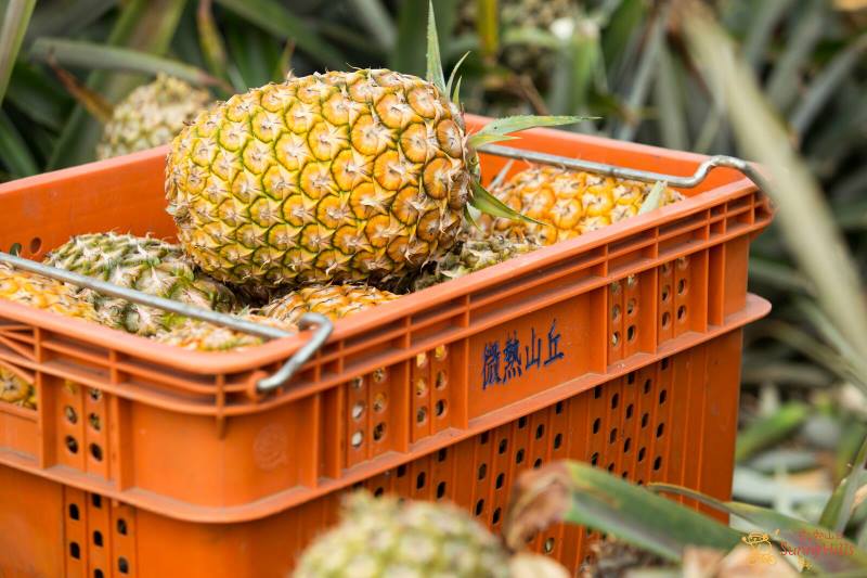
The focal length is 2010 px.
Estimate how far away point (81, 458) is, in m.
0.95
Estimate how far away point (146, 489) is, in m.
0.93
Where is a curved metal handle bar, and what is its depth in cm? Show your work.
Pixel: (631, 172)
Edge pixels: (479, 151), (763, 177)
Size in pixels = sqrt((763 - 479)**2 + (177 - 151)**2) = 285 px
True size ~ 16.4 cm
Depth = focal length * true size / size in pixels = 2010 * 16.4 / 285 = 115.7 cm
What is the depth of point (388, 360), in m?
0.95
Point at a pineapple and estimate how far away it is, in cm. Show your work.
Pixel: (328, 177)
Edge pixels: (169, 206), (572, 121)
Size in pixels = sqrt((572 - 169)**2 + (206 - 121)**2) = 412 px
True size ~ 22.0 cm
Depth = focal length * true size / size in pixels = 2010 * 22.0 / 412 = 107.3 cm
